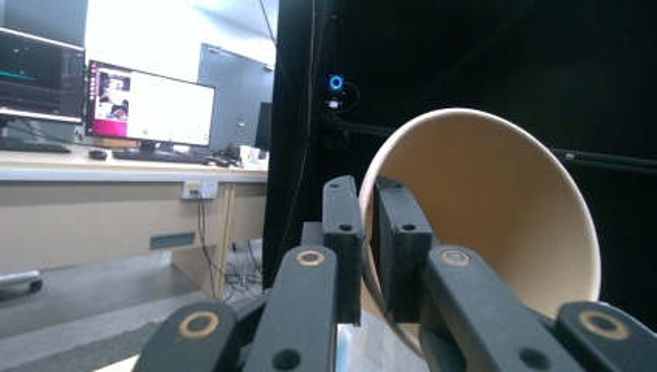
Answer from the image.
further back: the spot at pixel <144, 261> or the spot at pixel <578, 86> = the spot at pixel <144, 261>
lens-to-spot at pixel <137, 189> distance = 4.8 ft
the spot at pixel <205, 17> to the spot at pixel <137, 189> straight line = 13.0 ft
